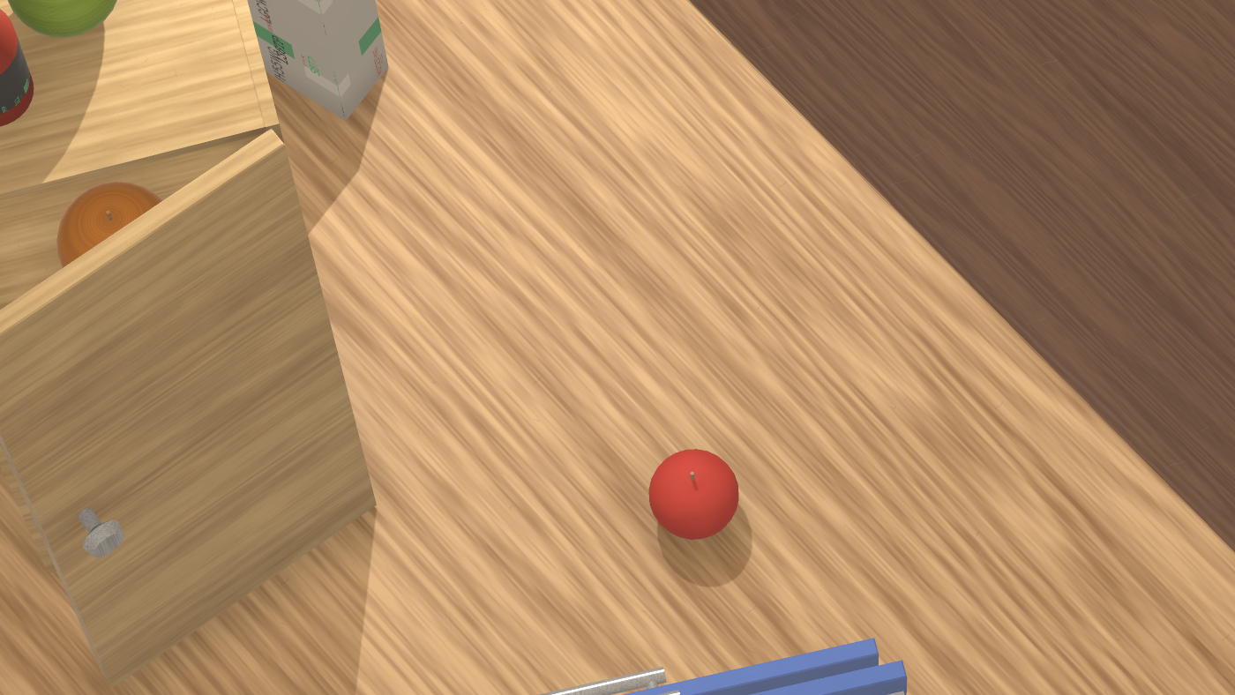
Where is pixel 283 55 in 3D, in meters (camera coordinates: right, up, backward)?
(-0.242, 0.212, -3.335)

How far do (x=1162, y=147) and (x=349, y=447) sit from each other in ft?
3.959

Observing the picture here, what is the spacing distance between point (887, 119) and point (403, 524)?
1.027 metres

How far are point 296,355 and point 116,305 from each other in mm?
241

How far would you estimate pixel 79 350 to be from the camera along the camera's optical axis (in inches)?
108.48

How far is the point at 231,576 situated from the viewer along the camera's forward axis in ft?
10.426

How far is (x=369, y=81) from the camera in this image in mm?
3367

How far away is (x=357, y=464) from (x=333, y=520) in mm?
68

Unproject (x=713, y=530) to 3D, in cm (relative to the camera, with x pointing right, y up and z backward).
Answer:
(6.7, -12.7, -319.4)

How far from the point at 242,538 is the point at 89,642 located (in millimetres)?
126

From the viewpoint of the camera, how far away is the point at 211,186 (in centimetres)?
270.6

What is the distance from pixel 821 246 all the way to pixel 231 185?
0.707m

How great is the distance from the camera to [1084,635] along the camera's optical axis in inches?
125.37

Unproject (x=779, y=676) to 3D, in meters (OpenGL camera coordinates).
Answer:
(0.107, -0.217, -3.030)

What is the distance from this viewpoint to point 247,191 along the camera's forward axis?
2.732 meters

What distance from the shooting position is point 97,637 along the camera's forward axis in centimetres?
311.2

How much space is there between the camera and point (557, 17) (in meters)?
3.397

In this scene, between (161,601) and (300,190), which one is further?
(300,190)

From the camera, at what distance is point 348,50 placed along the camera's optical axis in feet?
10.817
